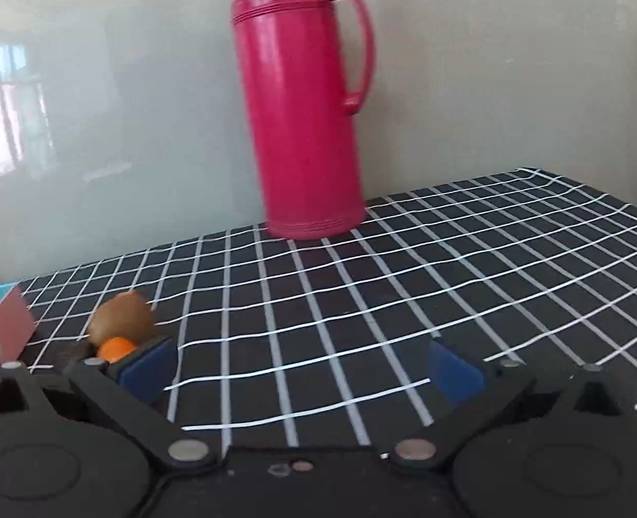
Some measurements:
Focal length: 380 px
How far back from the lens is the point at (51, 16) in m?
0.375 meters.
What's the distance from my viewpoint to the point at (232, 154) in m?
0.523 meters.
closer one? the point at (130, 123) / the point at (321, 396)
The point at (321, 396).
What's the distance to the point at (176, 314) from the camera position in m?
0.346 meters.
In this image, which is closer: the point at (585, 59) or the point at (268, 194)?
The point at (268, 194).
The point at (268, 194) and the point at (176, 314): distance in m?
0.203 meters.
